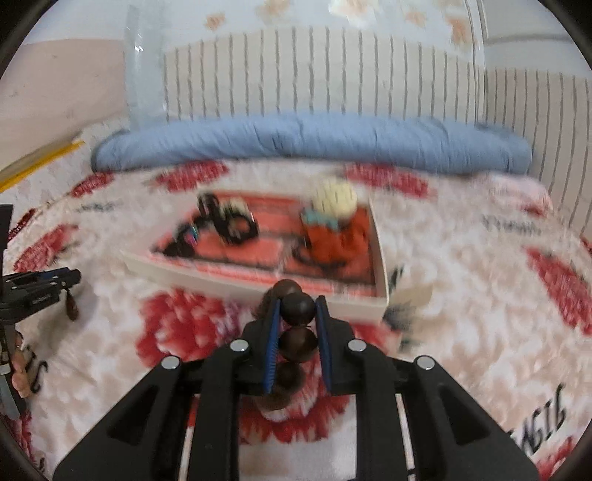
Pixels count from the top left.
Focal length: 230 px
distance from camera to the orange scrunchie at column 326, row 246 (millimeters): 263
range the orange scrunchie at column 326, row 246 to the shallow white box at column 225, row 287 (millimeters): 123
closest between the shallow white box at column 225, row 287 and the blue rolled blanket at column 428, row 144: shallow white box
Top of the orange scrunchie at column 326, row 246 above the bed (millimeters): 46
